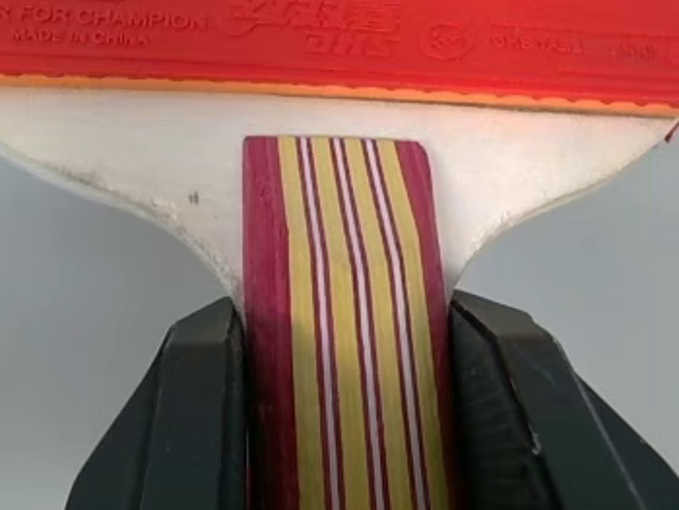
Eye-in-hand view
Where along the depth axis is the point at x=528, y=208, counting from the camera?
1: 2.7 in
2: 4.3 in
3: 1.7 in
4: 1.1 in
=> 2
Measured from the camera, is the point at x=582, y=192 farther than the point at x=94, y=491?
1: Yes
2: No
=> 1
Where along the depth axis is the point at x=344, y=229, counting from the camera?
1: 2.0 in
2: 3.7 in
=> 2
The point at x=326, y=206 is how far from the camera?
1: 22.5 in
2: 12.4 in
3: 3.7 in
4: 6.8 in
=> 3
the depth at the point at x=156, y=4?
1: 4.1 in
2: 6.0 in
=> 1
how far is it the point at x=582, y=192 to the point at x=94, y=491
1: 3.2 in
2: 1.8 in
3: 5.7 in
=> 1
